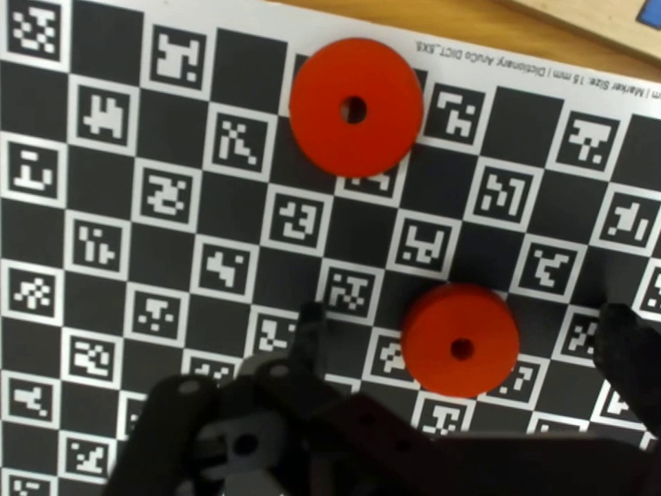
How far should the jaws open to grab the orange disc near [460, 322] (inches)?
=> 1.4 in.
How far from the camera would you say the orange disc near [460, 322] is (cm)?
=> 15.0 cm.
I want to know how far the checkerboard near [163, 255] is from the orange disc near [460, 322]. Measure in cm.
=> 9.5 cm.
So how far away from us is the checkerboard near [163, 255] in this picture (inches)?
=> 6.3 in.
